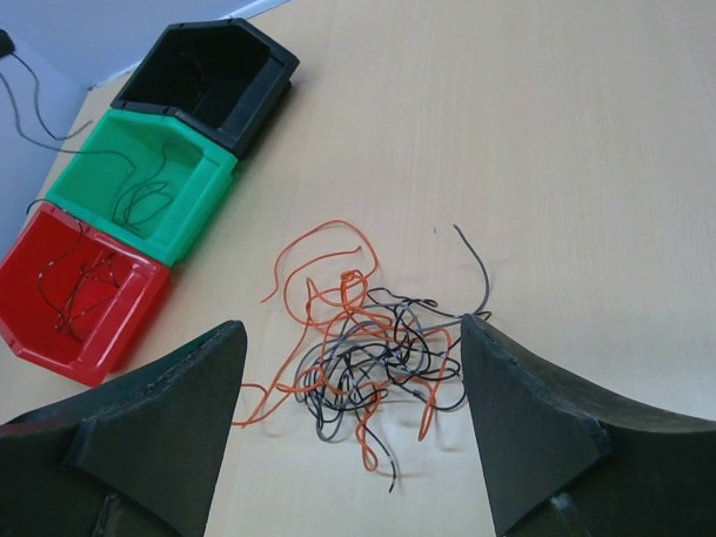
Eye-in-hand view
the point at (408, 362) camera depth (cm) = 30
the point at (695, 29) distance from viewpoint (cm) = 31
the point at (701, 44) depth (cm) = 30
